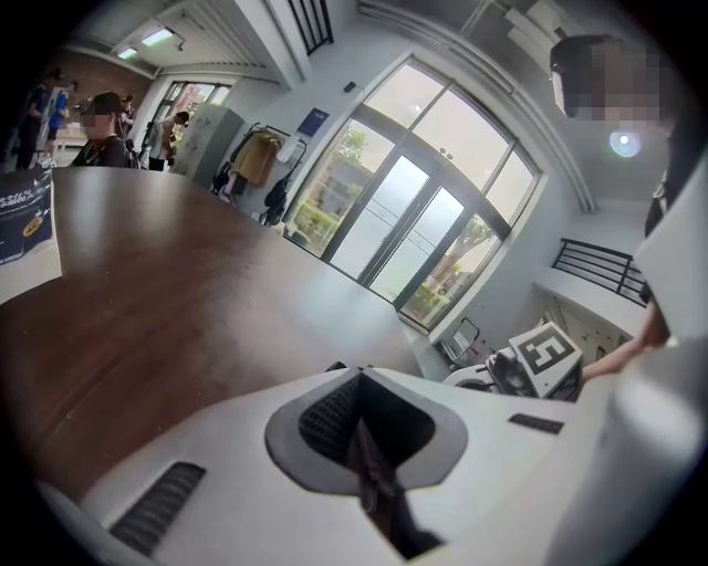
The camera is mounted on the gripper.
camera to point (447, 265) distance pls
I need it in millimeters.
2913 mm
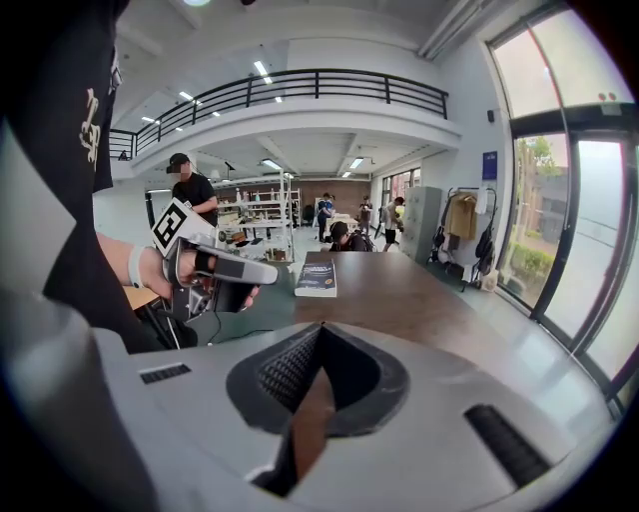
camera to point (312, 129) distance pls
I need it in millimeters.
2225 mm
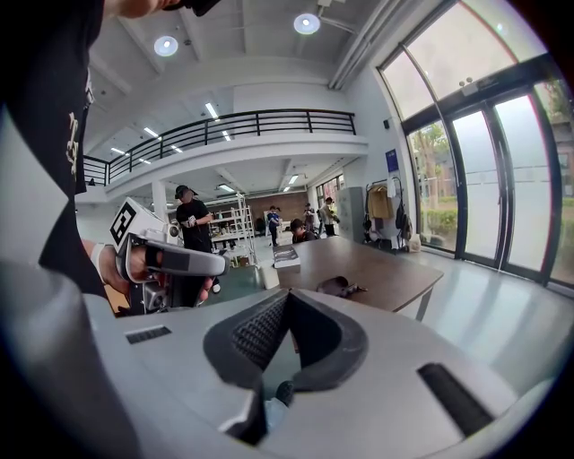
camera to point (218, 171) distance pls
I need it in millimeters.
3575 mm
